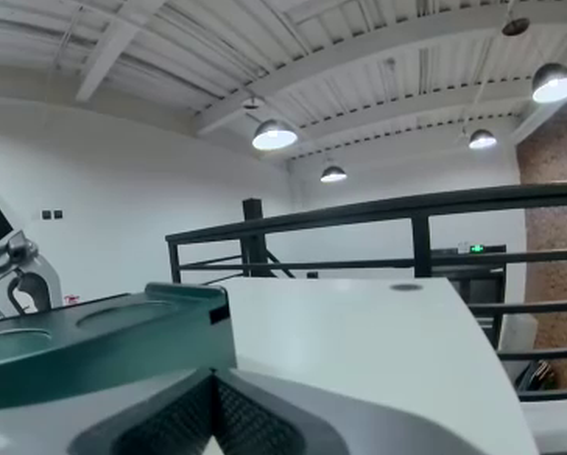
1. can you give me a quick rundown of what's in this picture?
it's an indoor space with white walls, a white beamed ceiling and several dome-shaped hanging lamps. a white tabletop with a dark green object on it sits in front of a black metal railing, and the gripper's jaws show at the bottom edge.
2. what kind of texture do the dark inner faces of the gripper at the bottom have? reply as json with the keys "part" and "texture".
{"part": "dark inner faces of the gripper", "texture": "small bumpy grid"}
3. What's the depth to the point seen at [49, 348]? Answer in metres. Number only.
0.08
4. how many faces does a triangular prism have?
a triangular prism has five faces.
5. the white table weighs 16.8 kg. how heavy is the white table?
the white table weighs 16.8 kg.
